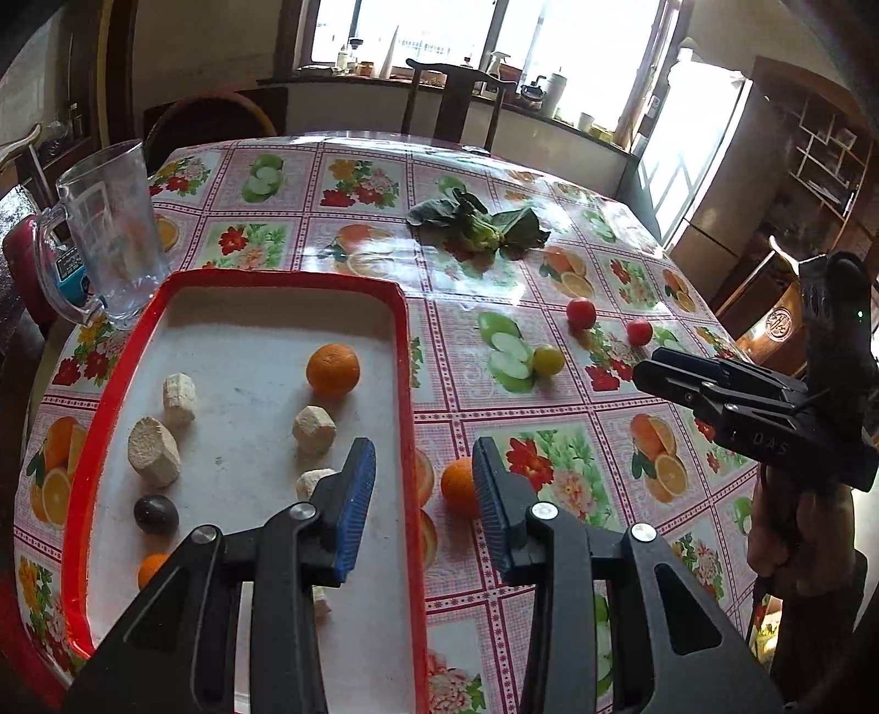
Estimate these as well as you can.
[request] Does nudging the dark round fruit near [157, 517] toward the right edge of the picture mean closing in on the round orange near [334, 368] sideways?
[reply] yes
[request] To decrease the gap between the round orange near [334, 368] and the dark round fruit near [157, 517] by moving only the round orange near [334, 368], do I sweep it right or left in the image?
[reply] left
[request] Moving straight at a fixed speed, which of the dark round fruit near [157, 517] or the round orange near [334, 368] would take the camera fewer seconds to touch?
[reply] the dark round fruit
